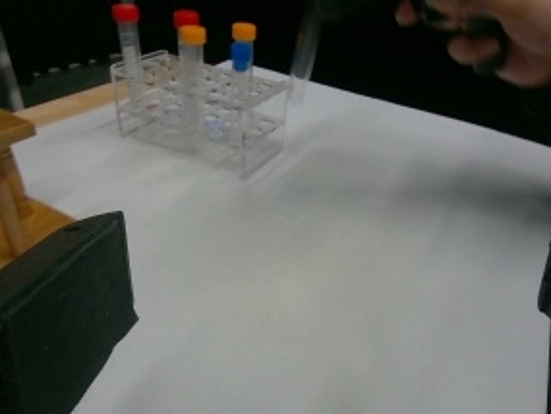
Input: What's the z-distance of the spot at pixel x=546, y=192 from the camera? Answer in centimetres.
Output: 41.6
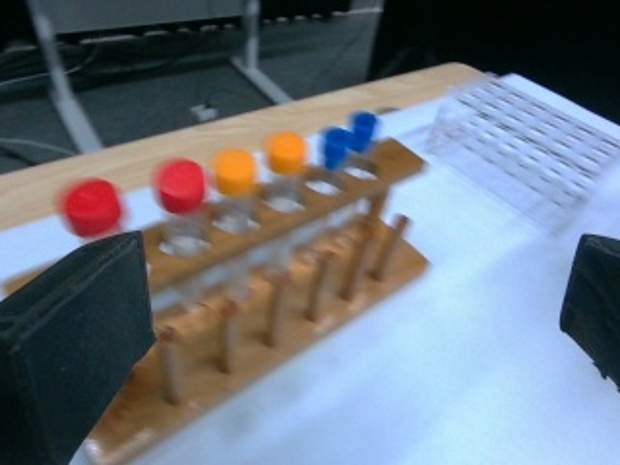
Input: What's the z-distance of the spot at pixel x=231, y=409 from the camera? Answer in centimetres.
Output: 23.4
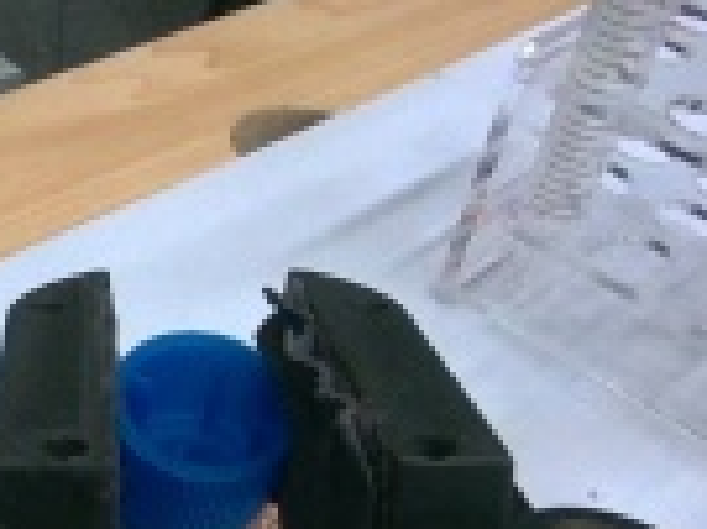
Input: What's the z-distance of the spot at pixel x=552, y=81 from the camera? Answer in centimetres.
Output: 28.6
